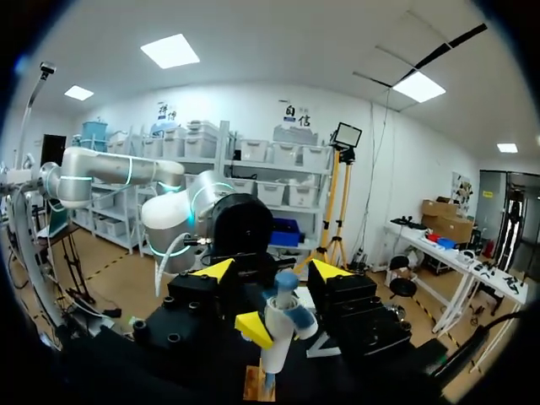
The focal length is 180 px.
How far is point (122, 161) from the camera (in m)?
0.41
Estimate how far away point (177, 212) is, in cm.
30.2
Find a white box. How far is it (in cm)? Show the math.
Pixel: (271, 191)
Endpoints: (257, 192), (282, 194)
Apparent size = √((282 - 257)² + (194 - 192)²) = 25 px
True size ≈ 24.9 cm
Depth = focal length × true size / apparent size = 180 × 24.9 / 25 = 179.3 cm
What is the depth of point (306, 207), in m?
1.82
